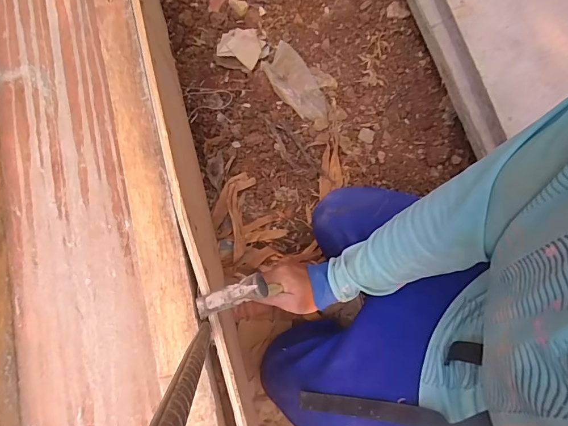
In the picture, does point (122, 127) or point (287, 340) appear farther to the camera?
point (287, 340)

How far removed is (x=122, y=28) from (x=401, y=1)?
0.64m

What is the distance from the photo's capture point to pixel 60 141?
519 mm

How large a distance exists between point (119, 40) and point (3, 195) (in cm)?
27.8

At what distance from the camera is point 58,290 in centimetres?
46.4

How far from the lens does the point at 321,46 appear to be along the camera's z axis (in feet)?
2.99

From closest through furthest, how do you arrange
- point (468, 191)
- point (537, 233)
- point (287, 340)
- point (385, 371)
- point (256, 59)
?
point (537, 233) < point (468, 191) < point (385, 371) < point (287, 340) < point (256, 59)

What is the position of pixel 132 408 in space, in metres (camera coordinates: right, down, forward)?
(-0.184, 0.236, 0.436)

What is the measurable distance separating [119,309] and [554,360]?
0.43m

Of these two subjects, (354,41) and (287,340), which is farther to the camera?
(354,41)

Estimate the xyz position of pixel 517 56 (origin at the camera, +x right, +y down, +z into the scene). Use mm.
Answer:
(402, -273, 709)

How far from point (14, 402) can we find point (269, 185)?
578mm

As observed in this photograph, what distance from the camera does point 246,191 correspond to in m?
0.81

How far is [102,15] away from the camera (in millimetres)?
533

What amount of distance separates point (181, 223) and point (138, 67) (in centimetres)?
24.0

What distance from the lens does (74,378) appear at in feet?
1.45

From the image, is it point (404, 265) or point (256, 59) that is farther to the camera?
point (256, 59)

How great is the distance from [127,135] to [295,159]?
0.43 metres

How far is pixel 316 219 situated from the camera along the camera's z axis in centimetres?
72.0

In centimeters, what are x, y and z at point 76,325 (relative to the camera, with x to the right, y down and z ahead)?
(-26.7, 14.4, 45.5)

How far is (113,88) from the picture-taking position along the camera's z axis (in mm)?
502

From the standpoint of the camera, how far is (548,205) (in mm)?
315

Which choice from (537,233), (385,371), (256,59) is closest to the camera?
(537,233)
